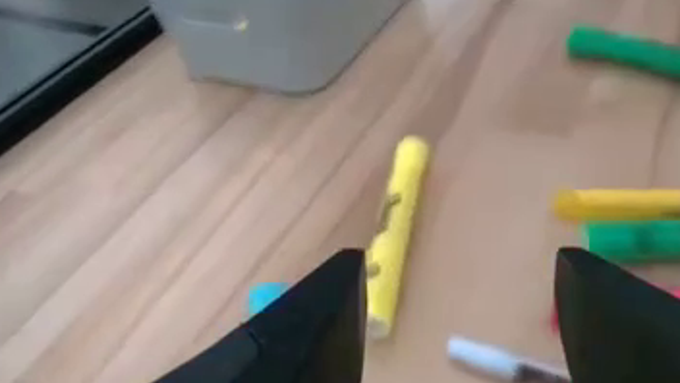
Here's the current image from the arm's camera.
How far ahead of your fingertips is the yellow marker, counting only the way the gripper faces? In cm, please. roughly 18.2 centimetres
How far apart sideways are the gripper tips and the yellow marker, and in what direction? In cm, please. left by 1.4 centimetres
